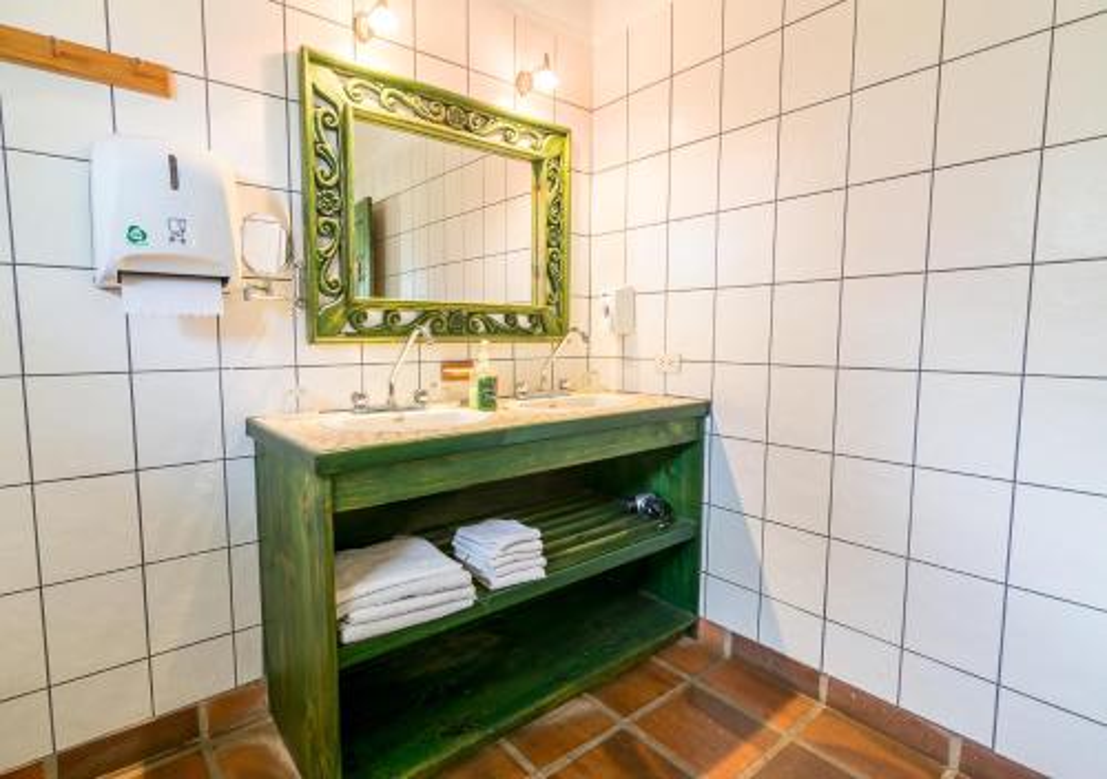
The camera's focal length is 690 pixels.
1. What distance is the small bottle on counter at x=483, y=381 from the camera at (cm)?
202 cm
2. For this photo, is the green wooden shelf at x=565, y=549 or the white plastic dispenser at x=162, y=226 closer to the camera?
the white plastic dispenser
3. The small bottle on counter at x=483, y=381 — real length (cm)?
20 cm
4. Is the breadth of the white plastic dispenser at x=162, y=226 smaller than 20 cm? Reply YES or NO.
NO
